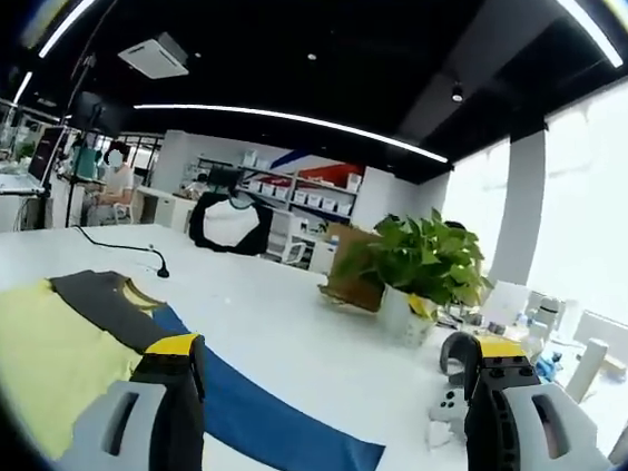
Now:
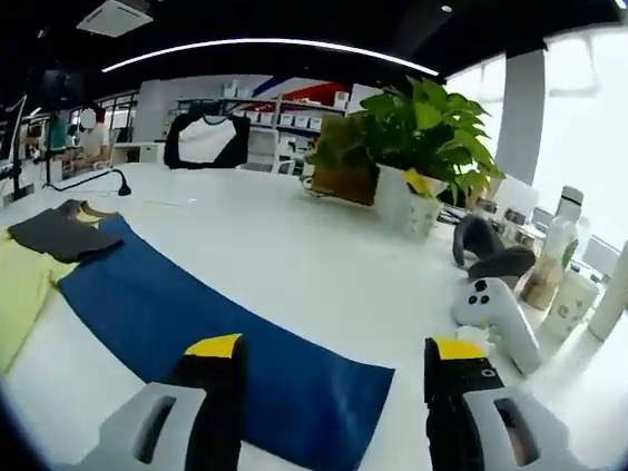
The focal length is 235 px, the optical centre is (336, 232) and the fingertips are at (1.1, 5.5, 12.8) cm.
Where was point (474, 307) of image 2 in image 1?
[443, 409]
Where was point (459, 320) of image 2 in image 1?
[432, 416]
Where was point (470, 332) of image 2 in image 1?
[438, 425]
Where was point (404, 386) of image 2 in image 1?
[391, 461]
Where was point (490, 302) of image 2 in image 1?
[454, 407]
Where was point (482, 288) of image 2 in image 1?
[451, 397]
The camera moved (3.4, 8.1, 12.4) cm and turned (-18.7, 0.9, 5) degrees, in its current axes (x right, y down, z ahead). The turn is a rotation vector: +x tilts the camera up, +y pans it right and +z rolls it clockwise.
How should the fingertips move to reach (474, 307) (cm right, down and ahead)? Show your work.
Match in image 1: (443, 409)
Lens distortion: too large to triangulate
Depth ≈ 20.4 cm
Right of the camera ≈ 14.4 cm
Down from the camera ≈ 7.8 cm
Offset = (right, down, depth) - fingertips = (14.4, 7.8, 20.4) - (1.1, 5.5, 12.8) = (13.3, 2.3, 7.6) cm
Would closing now pinch that exact spot? no
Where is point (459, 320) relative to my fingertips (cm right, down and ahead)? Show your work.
Match in image 1: (432, 416)
Lens distortion: too large to triangulate
Depth ≈ 21.1 cm
Right of the camera ≈ 13.0 cm
Down from the camera ≈ 9.2 cm
Offset = (right, down, depth) - fingertips = (13.0, 9.2, 21.1) - (1.1, 5.5, 12.8) = (11.9, 3.7, 8.3) cm
Would closing now pinch that exact spot? no
